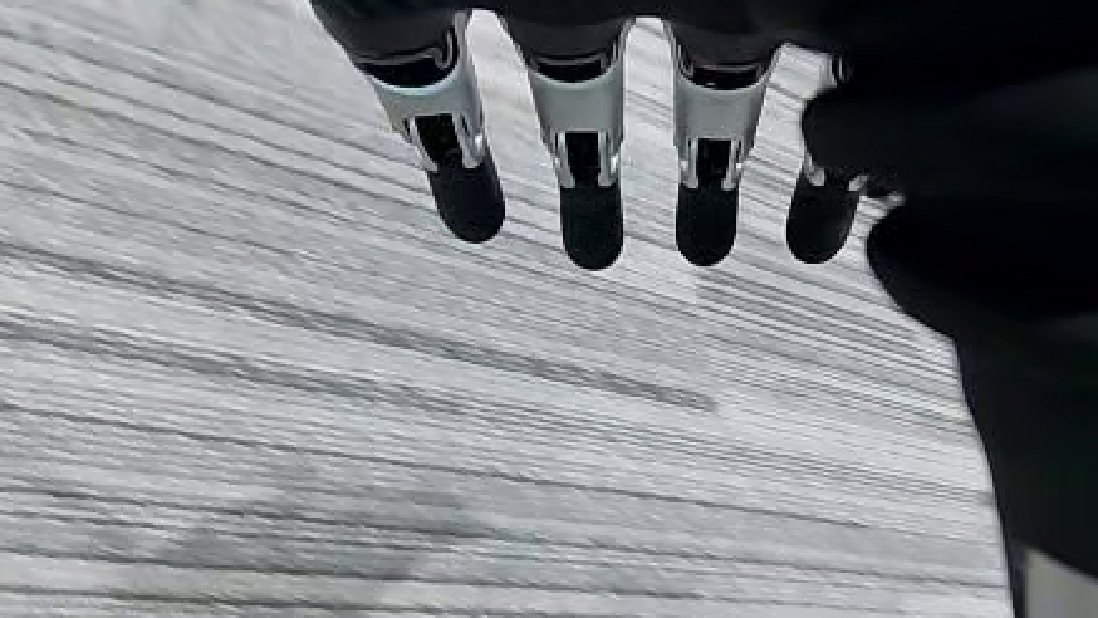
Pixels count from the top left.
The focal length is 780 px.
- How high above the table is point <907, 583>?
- 0.000 meters
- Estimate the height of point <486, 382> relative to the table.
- 0.000 meters
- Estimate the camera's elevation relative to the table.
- 0.330 meters
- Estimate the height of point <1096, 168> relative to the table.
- 0.315 meters
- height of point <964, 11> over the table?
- 0.315 meters
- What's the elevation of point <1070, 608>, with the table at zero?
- 0.292 meters
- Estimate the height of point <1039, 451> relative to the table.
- 0.299 meters
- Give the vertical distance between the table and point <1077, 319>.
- 0.309 meters
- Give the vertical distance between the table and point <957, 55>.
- 0.313 meters
